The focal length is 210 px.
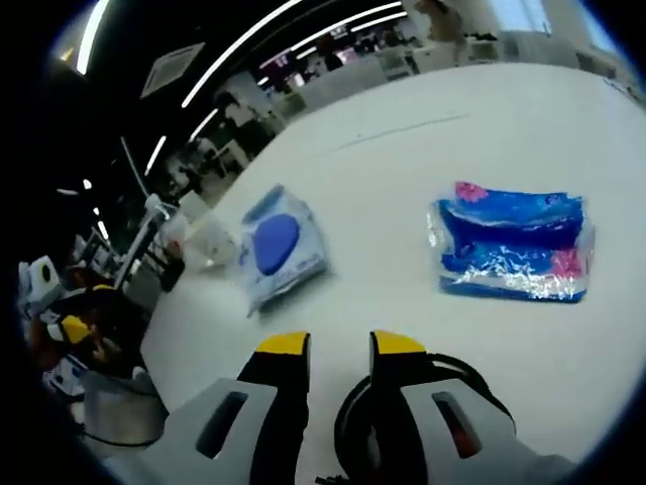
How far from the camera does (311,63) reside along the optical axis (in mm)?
2477

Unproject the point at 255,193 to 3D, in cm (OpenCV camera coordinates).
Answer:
(-18.7, -10.7, 49.1)

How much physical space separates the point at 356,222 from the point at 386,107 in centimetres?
41.7

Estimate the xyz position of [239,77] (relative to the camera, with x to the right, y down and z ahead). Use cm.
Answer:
(-172.6, -297.3, 287.2)

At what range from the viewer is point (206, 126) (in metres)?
3.362

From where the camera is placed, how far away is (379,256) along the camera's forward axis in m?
0.191

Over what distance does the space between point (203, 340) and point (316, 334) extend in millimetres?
188

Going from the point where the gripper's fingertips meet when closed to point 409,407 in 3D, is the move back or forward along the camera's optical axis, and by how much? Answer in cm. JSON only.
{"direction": "back", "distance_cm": 8.0}

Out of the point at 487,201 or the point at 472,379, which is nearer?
the point at 472,379

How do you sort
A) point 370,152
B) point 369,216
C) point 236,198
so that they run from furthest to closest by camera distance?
1. point 236,198
2. point 370,152
3. point 369,216

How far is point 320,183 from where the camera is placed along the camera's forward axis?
34.5 centimetres

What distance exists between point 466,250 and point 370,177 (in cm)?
18.0

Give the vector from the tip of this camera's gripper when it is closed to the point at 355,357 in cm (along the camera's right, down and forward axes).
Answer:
(0.6, 3.3, 1.1)

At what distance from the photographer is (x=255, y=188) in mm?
518

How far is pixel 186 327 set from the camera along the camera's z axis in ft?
0.895

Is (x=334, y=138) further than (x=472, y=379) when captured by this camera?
Yes

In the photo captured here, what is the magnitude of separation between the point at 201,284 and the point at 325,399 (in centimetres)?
31.9

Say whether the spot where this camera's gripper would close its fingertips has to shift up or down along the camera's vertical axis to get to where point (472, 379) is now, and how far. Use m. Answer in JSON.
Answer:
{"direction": "down", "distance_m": 0.029}

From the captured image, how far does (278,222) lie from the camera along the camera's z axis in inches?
11.74

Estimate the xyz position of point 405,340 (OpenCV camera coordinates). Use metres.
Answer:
(0.034, 0.048, 0.089)

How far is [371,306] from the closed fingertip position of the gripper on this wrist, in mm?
39

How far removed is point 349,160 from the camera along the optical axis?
0.352m

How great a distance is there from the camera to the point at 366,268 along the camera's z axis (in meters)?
0.189

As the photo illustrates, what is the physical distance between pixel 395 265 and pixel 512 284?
100 mm

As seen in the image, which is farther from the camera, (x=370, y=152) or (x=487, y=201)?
(x=370, y=152)

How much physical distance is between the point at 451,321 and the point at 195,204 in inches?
78.86

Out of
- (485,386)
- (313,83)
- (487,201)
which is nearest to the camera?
(485,386)
